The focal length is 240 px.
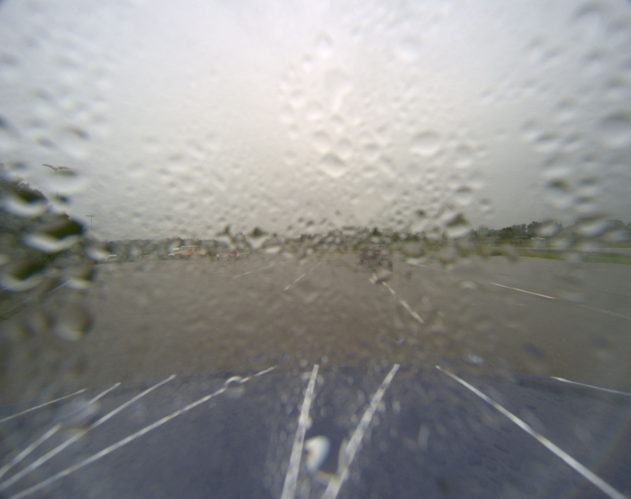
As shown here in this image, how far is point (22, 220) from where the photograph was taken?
496 inches

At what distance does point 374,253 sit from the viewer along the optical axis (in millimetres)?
17862

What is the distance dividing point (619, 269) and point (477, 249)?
51.7 ft

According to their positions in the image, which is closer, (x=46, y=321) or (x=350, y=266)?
(x=46, y=321)

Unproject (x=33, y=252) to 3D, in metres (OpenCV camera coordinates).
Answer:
(-16.77, 0.16, 14.30)

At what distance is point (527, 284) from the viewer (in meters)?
8.50

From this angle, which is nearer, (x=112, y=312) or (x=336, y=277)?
(x=112, y=312)

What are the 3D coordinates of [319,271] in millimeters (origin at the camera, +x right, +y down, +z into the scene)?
(233, 1338, 15012)

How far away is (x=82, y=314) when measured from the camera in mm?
6348

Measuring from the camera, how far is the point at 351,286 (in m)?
9.37

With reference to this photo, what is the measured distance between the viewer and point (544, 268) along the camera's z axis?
11833mm

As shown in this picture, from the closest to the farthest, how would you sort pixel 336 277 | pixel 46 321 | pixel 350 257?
1. pixel 46 321
2. pixel 336 277
3. pixel 350 257

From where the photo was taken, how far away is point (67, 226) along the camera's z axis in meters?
19.7

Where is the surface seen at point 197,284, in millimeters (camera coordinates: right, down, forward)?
(-5299, 1575, 10808)

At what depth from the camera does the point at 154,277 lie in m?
14.1

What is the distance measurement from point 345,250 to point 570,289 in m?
30.3

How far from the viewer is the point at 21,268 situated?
1320cm

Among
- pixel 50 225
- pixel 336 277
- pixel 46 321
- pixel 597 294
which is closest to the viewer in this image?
pixel 46 321

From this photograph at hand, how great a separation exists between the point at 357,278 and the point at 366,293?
311 centimetres

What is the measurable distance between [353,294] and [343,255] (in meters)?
25.6

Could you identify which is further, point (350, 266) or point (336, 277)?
point (350, 266)

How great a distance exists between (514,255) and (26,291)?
1190 inches

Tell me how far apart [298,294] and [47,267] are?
20316mm
